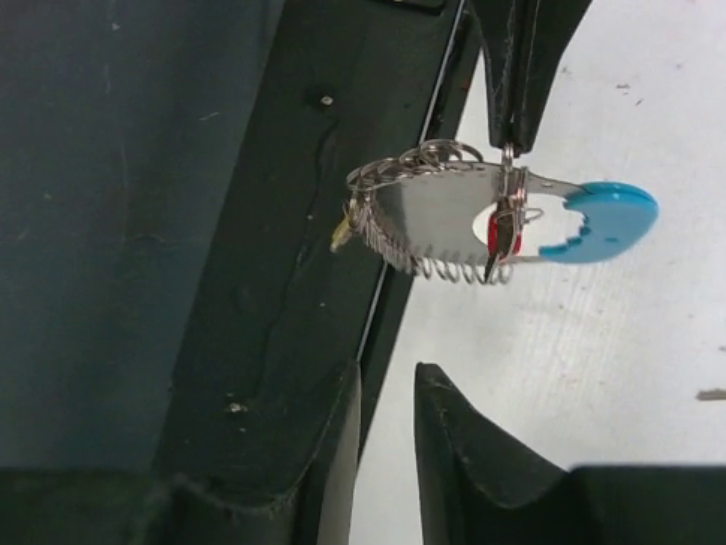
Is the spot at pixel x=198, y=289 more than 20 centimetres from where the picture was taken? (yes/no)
yes
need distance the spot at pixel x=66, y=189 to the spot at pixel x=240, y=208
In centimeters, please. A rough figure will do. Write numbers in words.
fifteen centimetres
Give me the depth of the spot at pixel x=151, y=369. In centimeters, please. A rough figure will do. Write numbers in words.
forty-six centimetres
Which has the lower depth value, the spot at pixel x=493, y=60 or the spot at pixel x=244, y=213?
the spot at pixel x=493, y=60
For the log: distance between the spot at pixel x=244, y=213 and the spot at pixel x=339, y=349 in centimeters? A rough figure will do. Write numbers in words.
thirteen centimetres
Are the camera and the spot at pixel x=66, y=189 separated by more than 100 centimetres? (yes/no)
no
